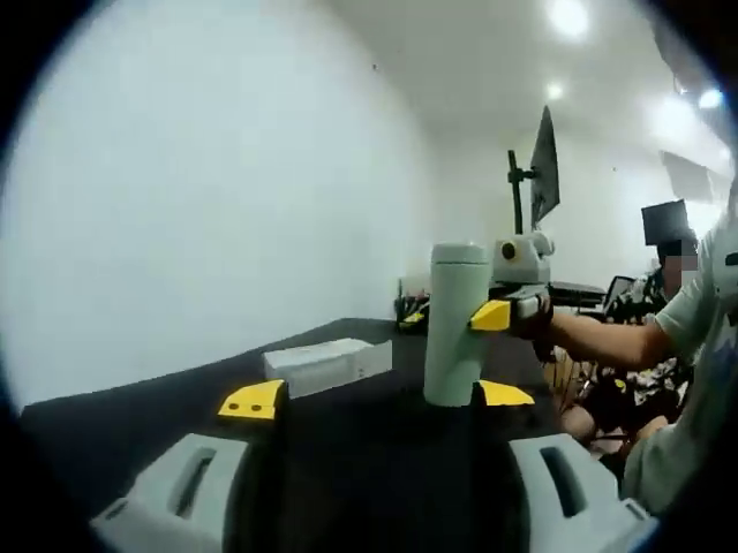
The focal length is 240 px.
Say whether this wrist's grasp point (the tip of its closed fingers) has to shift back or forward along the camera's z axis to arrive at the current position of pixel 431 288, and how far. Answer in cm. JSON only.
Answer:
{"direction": "forward", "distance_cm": 11.7}

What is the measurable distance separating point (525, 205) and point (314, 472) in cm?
253.0

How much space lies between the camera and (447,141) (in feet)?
7.165

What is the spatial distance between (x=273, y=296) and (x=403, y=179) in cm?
122.5

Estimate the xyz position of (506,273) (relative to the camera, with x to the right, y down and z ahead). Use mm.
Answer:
(175, -4, 284)

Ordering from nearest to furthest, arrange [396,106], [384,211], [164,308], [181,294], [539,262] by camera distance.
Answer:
[539,262], [164,308], [181,294], [384,211], [396,106]

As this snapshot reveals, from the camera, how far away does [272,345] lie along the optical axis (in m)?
0.622

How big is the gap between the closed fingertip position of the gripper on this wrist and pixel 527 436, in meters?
0.088

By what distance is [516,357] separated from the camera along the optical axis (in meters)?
0.464

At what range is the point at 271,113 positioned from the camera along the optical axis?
585 millimetres

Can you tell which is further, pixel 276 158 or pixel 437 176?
pixel 437 176

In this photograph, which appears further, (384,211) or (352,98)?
(384,211)

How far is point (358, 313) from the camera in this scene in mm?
1063

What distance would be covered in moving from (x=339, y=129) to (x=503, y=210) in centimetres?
184.6

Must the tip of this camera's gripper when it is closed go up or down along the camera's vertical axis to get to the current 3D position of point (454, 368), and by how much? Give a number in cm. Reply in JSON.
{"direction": "down", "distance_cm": 4.0}

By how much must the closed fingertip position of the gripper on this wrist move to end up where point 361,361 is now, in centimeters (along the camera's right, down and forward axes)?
(-1.8, 10.5, 30.4)

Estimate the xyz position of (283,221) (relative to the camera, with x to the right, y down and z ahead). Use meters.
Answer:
(-0.267, -0.164, 0.682)

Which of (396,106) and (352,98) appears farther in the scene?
(396,106)

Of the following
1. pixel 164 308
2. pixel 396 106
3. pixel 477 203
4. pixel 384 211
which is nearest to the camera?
pixel 164 308

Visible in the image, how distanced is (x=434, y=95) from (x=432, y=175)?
81.4cm

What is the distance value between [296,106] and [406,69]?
129.6 centimetres

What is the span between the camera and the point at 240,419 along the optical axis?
0.223 ft

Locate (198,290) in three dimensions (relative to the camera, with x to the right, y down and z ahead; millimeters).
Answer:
(-393, 32, 449)

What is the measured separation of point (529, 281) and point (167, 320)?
64.3 centimetres

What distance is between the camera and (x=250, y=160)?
0.554 metres

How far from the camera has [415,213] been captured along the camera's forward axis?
5.649ft

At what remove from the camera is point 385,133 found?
1304 mm
